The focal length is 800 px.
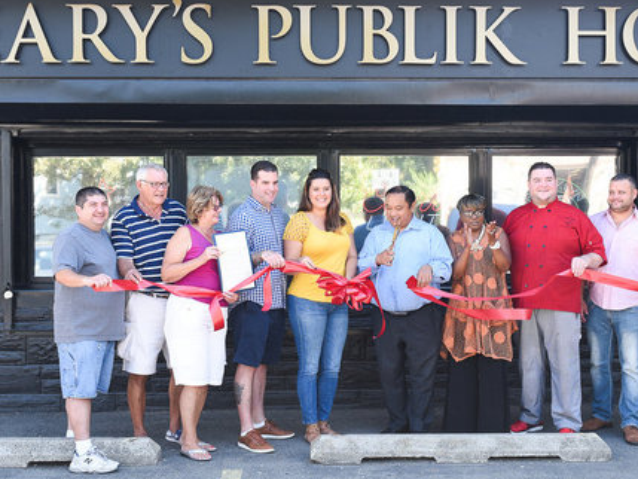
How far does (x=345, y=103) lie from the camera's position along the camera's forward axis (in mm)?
6658

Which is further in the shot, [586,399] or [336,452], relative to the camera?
[586,399]

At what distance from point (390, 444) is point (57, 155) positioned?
392cm

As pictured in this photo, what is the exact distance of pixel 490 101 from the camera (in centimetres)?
668

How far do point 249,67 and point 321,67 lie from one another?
61cm

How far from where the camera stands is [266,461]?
18.1ft

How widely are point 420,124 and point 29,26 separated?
339 cm

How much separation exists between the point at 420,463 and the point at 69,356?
94.9 inches

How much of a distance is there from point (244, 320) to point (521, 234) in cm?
213

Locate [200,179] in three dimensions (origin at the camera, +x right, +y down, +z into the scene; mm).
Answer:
(-1071, -543, 7166)

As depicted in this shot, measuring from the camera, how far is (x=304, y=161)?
23.5ft

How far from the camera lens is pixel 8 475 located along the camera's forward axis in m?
5.25

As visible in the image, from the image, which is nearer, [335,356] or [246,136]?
[335,356]

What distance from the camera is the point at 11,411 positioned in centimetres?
690

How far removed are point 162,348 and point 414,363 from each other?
188 cm

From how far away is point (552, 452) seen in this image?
212 inches

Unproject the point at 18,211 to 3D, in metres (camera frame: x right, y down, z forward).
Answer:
(-2.63, -0.24, 7.00)

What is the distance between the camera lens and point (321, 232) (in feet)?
18.9

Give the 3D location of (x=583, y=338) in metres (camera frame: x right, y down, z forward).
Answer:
(2.31, 0.86, 6.96)

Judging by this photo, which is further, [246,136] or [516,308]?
[246,136]

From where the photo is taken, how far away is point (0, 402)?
6907 mm
